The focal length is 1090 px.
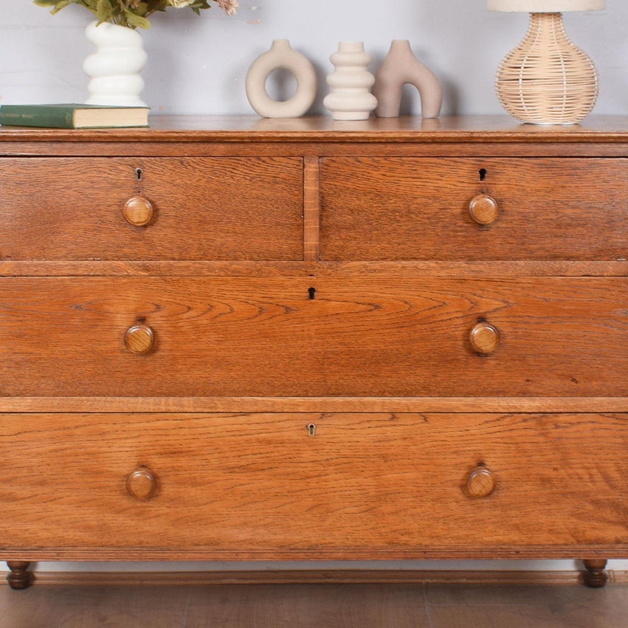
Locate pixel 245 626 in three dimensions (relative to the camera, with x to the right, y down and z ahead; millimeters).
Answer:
(-145, 660, 2302)

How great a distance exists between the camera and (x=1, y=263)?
6.36 ft

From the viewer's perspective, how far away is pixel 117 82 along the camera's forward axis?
216cm

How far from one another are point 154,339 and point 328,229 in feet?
1.22

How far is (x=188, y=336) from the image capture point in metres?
1.95

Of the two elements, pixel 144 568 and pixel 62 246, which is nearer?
pixel 62 246

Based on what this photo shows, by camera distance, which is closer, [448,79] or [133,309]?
[133,309]

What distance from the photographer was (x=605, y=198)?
192 centimetres

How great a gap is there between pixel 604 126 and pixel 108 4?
0.98 meters

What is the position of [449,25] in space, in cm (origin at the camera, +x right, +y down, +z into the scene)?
(30, -63, 237)

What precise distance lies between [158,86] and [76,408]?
800mm

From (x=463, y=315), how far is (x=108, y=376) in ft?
2.13

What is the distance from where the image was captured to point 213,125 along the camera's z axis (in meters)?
2.07

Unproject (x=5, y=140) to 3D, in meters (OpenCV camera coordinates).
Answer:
(-0.54, -0.31, 1.90)

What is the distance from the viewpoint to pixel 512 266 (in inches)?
76.3

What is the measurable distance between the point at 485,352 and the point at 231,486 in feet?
1.72

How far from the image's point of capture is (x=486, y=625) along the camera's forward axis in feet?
7.56

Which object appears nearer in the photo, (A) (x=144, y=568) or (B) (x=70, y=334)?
(B) (x=70, y=334)

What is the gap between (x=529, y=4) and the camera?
2.01m

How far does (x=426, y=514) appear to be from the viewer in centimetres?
200

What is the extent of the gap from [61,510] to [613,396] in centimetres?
103
